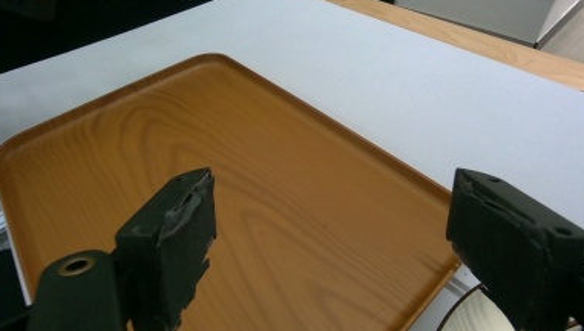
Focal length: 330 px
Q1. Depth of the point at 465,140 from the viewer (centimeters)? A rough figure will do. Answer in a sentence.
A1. Seen from the camera, the point at 465,140 lies at a depth of 30 centimeters.

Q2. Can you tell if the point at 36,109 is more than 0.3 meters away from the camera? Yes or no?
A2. yes

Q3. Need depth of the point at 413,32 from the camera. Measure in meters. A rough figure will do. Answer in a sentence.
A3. From the lens, the point at 413,32 is about 0.45 meters away.

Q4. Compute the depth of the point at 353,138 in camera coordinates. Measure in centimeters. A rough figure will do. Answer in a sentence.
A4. Measured from the camera, the point at 353,138 is 30 centimeters away.

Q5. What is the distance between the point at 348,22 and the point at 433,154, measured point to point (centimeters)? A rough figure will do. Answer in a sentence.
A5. The direct distance between the point at 348,22 and the point at 433,154 works out to 28 centimeters.

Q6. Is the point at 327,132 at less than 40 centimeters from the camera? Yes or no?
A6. yes

